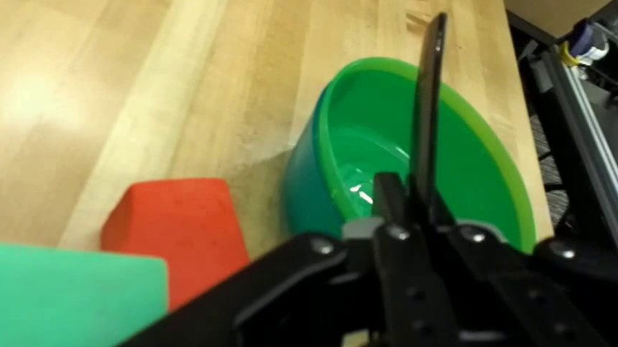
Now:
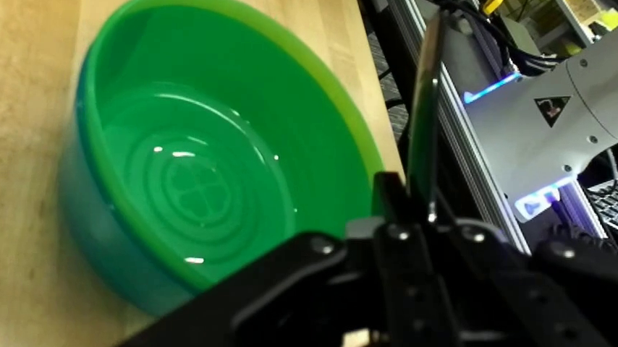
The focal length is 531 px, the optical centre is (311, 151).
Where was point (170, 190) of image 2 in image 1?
[354, 207]
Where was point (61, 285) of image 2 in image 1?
hidden
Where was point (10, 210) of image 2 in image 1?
[247, 202]
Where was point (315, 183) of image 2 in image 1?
hidden
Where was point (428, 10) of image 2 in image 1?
[597, 95]
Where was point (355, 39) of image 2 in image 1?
[516, 113]
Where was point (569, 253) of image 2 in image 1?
on the gripper
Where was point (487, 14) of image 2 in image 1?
out of view
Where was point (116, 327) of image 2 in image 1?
hidden
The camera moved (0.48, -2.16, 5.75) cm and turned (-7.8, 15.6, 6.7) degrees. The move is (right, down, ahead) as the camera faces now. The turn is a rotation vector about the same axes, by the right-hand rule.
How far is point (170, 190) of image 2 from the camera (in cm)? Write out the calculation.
Match in image 1: (354, 207)
Lens distortion: small
Corrected for the turn = (354, 207) rotated by (7.8, -15.6, -6.7) degrees = (210, 138)
Parallax in y = 138 - 190 = -52 px
Pixels from centre = 138 - 151 = -13 px
Depth = (focal length × move down - pixels from centre × move ahead) / parallax = (531 × (-2.16) - (-13) × 5.75) / (-52) = (-1146.96 - (-74.75)) / (-52) = -1072.21 / (-52) = 20.6 cm
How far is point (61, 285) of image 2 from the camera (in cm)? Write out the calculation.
Match in image 1: hidden, so can't triangulate
Estimated depth ≈ 17.4 cm
